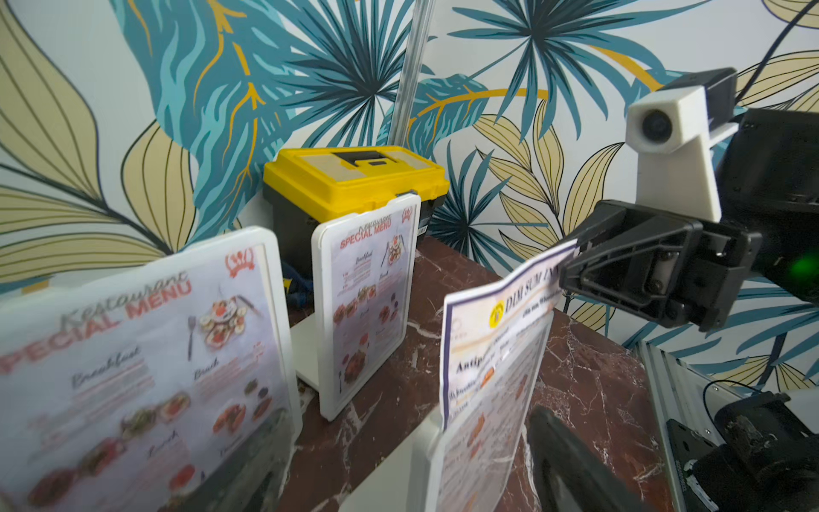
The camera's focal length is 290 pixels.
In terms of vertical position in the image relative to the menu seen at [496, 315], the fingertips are further down.
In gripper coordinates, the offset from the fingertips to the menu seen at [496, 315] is 42 mm right, 1 mm up and 50 mm forward.
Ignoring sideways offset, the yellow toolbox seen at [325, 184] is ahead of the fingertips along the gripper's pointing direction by 338 mm.
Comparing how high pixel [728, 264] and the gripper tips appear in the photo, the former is higher.
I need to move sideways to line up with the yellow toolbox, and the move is 116 mm left.
